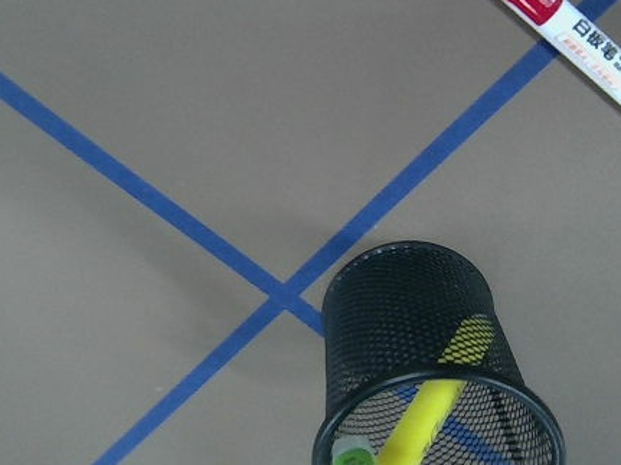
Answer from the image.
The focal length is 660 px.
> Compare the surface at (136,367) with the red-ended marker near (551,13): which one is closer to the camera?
The red-ended marker near (551,13).
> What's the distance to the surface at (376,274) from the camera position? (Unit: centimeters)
29.2 cm.
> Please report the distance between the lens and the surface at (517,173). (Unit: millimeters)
289 mm.
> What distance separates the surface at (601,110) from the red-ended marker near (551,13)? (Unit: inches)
2.1 in.
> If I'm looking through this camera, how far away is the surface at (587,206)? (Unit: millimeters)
296 mm.
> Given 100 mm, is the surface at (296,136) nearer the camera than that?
No.
